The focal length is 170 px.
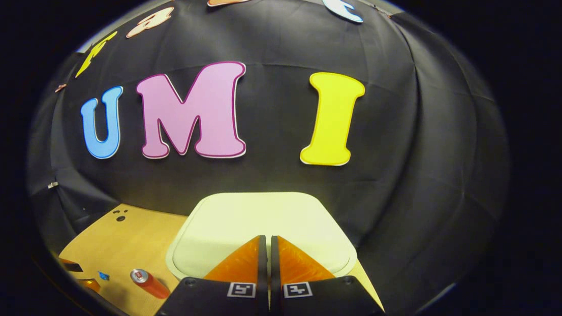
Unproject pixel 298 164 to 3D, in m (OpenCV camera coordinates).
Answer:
(0.051, 0.021, 0.482)

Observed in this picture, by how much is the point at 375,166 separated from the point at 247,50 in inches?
22.41

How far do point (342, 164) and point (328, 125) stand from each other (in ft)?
0.500

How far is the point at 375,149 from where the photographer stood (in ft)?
1.575

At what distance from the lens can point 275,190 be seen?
1.695 ft

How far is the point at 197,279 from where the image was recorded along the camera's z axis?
0.055m

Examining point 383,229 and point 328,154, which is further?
point 383,229

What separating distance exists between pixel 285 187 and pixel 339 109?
1.037ft

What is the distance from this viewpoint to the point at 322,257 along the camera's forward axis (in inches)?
5.28

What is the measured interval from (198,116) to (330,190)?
0.488 metres

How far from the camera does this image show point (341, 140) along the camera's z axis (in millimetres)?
459

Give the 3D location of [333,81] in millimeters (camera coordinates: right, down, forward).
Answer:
(146, -238, 387)

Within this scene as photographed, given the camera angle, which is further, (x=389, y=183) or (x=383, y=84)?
(x=389, y=183)

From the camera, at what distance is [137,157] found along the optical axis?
420 mm

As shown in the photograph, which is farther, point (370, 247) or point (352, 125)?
point (370, 247)

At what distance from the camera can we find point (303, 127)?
440 millimetres

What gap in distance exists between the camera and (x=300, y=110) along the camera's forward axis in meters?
0.420
